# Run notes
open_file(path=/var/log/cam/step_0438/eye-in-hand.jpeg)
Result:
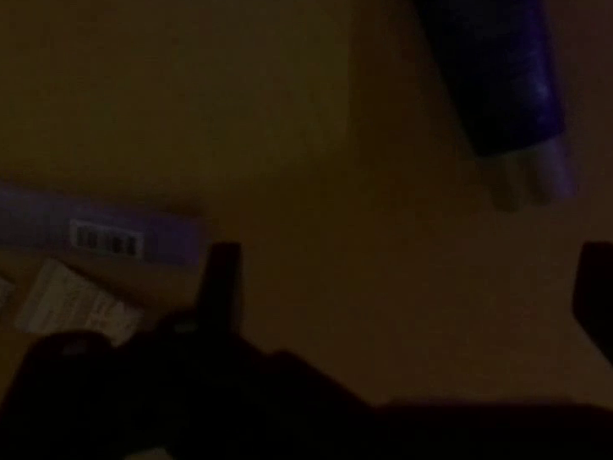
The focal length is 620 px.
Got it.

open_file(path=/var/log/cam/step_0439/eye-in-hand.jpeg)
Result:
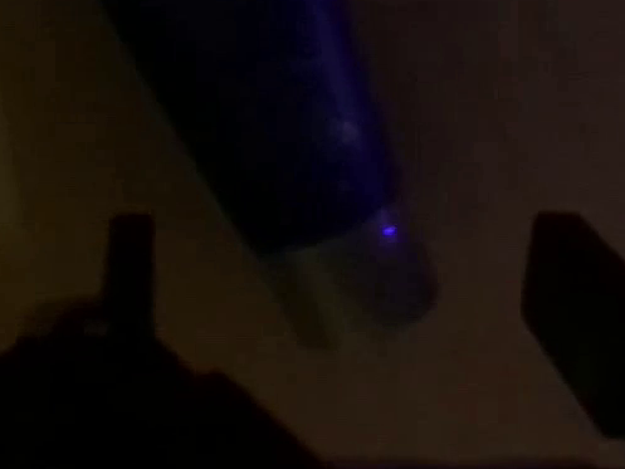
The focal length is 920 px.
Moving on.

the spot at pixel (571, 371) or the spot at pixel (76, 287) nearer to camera spot at pixel (571, 371)
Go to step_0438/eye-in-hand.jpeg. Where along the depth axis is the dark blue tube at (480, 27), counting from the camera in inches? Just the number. 7.9
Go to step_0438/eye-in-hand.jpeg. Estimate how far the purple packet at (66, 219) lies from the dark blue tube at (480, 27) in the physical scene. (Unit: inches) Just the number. 6.3
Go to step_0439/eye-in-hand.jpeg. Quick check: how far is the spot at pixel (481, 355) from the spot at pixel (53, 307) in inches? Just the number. 3.7
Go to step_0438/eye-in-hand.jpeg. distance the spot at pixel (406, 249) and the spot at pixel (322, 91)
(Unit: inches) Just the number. 2.8
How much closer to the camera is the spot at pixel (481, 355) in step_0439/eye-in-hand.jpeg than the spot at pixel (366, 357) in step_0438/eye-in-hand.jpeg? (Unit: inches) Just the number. 2.0
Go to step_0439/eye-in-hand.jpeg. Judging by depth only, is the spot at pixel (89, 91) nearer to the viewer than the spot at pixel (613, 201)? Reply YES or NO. YES
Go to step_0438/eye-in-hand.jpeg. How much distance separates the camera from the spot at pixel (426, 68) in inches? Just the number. 8.8
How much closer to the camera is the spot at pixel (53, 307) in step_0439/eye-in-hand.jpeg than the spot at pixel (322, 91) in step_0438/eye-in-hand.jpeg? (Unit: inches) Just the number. 1.4
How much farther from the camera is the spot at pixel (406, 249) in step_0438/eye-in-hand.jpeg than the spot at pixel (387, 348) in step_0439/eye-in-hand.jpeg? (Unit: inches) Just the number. 1.5
